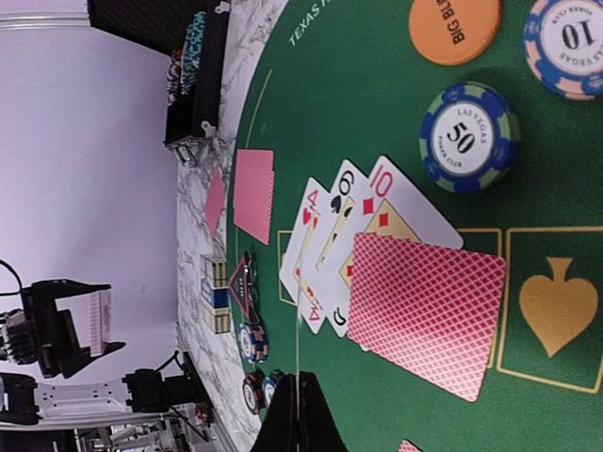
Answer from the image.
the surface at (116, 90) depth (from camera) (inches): 23.9
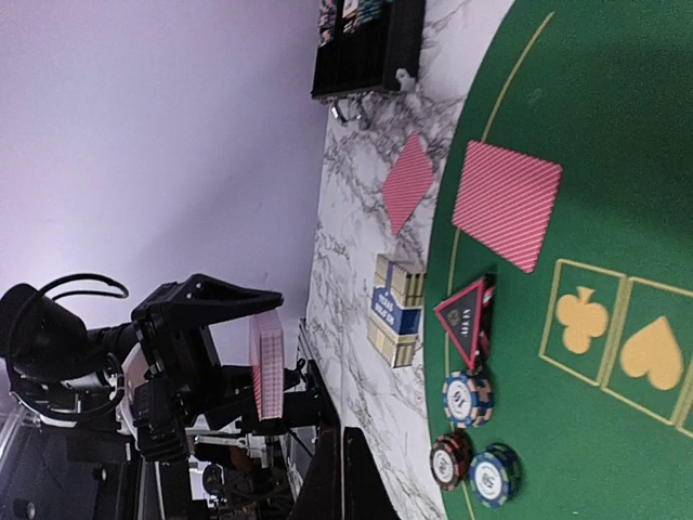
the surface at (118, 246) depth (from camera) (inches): 24.4
